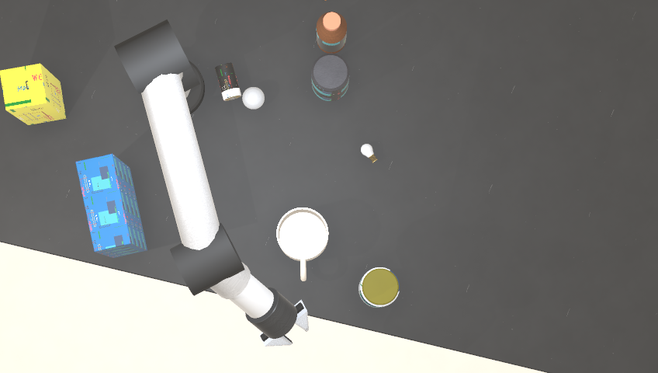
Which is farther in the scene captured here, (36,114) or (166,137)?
(36,114)

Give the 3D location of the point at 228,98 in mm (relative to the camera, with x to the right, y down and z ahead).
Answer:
(-178, -156, 2631)

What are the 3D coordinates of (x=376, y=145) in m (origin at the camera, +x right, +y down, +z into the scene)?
(0.085, -0.073, 2.652)

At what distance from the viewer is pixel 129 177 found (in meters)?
2.598

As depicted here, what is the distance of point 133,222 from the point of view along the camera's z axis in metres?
2.514

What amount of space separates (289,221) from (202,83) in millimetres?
289

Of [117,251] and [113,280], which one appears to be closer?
[117,251]

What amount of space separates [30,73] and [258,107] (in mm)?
408

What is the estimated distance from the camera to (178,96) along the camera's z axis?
7.340 feet

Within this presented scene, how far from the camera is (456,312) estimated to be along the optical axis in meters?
2.625

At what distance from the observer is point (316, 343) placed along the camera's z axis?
3.326 m

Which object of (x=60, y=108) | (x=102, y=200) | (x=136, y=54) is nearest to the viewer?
(x=136, y=54)

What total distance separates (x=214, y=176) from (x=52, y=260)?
833mm

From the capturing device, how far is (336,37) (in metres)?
2.546

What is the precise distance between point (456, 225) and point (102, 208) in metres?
0.638

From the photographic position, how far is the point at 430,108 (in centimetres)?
265.8

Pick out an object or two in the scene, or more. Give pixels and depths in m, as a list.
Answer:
- can (330, 77): 2.539 m
- bulb (368, 152): 2.631 m

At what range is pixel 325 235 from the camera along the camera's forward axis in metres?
2.632
